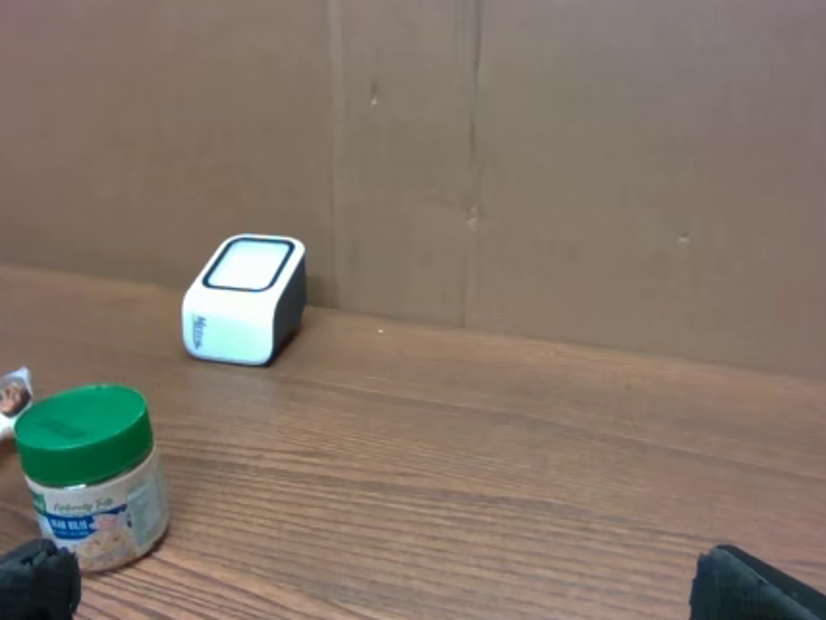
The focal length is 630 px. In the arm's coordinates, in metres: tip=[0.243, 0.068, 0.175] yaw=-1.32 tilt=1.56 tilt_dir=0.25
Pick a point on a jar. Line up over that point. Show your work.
Jar: at (91, 470)
Going straight down, the gripper lands: below the picture
Offset right in the picture: about -0.154 m
Offset up in the picture: about 0.182 m
Picture right, in the arm's axes = (cos(yaw), sin(yaw)) = (cos(-1.32), sin(-1.32)) = (0.248, -0.969)
Picture up, in the arm's axes = (-sin(yaw), cos(yaw)) = (0.969, 0.248)
Move = offset right * picture right + offset up * picture up = -0.154 * (0.248, -0.969) + 0.182 * (0.969, 0.248) = (0.138, 0.194) m
Goal = tip + move = (0.243, 0.068) + (0.138, 0.194) = (0.381, 0.262) m
Distance to move = sqrt(0.138^2 + 0.194^2) = 0.238 m
Lined up to begin with (within 0.02 m)? 0.238 >= 0.02, so no
